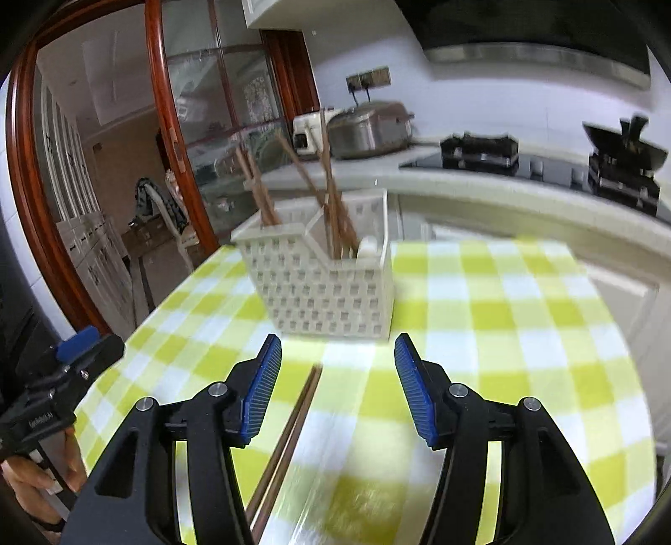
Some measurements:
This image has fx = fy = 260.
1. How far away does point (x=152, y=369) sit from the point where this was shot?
From the lens, point (x=152, y=369) is about 0.308m away.
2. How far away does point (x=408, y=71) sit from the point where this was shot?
From the lens, point (x=408, y=71) is about 0.834m away.
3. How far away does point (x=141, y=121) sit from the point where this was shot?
From the lens, point (x=141, y=121) is about 3.181m away.
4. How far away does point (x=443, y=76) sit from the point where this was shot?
From the lens, point (x=443, y=76) is about 0.750m away.
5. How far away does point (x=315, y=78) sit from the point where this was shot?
From the lens, point (x=315, y=78) is about 1.154m away.
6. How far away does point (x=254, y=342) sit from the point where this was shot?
From the lens, point (x=254, y=342) is about 0.327m away.
